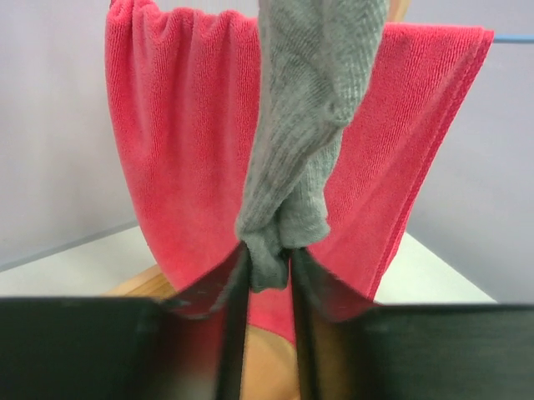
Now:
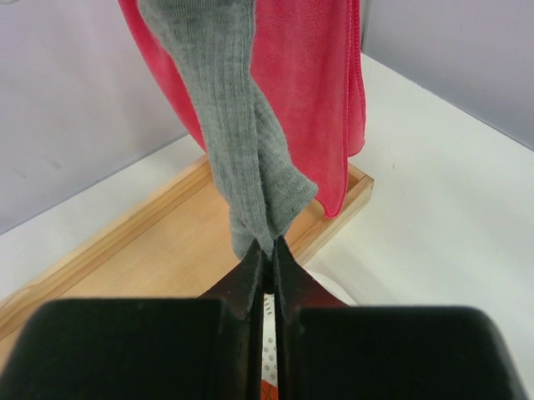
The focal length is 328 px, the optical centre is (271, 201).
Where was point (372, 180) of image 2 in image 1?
hidden
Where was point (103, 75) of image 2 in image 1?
[34, 140]
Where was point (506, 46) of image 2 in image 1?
[471, 198]
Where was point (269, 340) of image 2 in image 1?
moved
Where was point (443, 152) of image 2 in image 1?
[420, 294]
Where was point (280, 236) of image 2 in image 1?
on the gripper
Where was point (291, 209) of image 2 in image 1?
moved
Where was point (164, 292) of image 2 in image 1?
out of view
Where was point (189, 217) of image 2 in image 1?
hidden
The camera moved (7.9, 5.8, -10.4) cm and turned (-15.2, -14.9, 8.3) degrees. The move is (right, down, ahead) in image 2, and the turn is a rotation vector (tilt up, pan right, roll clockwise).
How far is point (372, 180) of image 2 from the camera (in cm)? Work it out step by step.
Match in image 1: hidden, so can't triangulate
Depth ~ 47.4 cm
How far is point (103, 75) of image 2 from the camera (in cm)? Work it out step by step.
Match in image 1: (34, 140)
Lens distortion: small
Without the rotation = (34, 140) rotated by (15.2, 14.9, -8.3) degrees = (123, 87)
Parallax in x = 123 - 103 = 20 px
Pixels from centre = 123 - 271 = -148 px
Depth = (focal length * move right - pixels from centre * move ahead) / parallax = (328 * 7.9 - (-148) * (-10.4)) / 20 = (2591.2 - 1539.2) / 20 = 1052 / 20 = 52.6 cm
